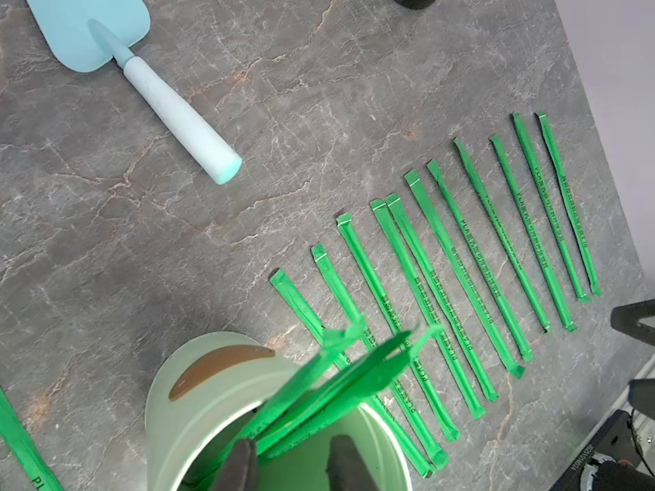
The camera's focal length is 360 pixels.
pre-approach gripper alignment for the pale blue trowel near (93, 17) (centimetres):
left 13.7 / up 11.4
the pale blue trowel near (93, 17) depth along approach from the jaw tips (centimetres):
23.4
